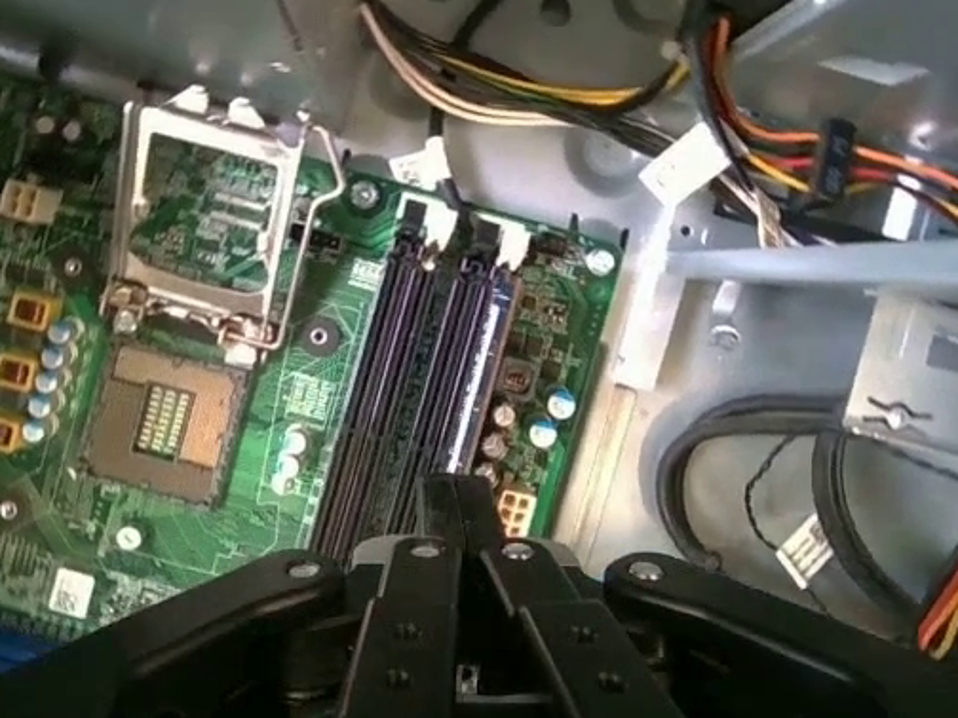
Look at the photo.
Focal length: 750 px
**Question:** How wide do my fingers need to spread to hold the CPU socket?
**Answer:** approximately 42 mm

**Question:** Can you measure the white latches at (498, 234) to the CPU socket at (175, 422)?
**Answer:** approximately 109 mm

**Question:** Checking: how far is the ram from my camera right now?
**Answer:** approximately 209 mm

